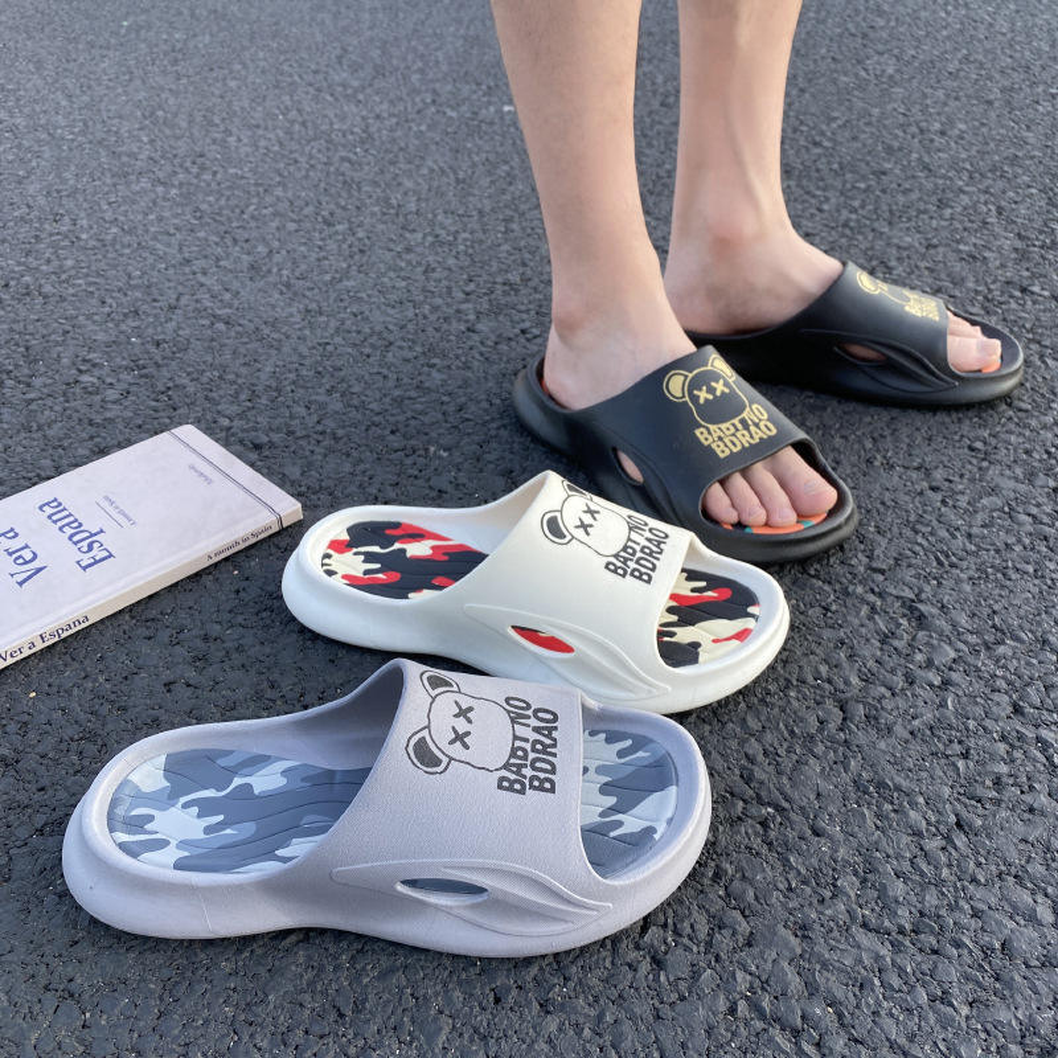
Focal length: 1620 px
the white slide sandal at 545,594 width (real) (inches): 4.1
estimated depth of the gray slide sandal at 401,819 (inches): 27.3
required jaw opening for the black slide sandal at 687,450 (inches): 3.7
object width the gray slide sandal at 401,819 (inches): 4.8
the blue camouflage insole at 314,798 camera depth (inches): 29.9
